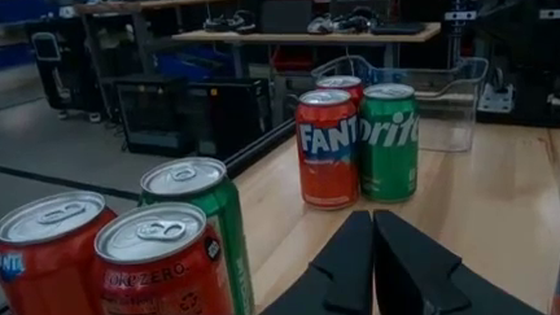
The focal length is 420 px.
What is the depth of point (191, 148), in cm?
305.1
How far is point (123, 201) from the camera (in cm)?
241.1
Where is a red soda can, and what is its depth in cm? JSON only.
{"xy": [324, 116], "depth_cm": 41.6}
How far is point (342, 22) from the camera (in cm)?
275.8
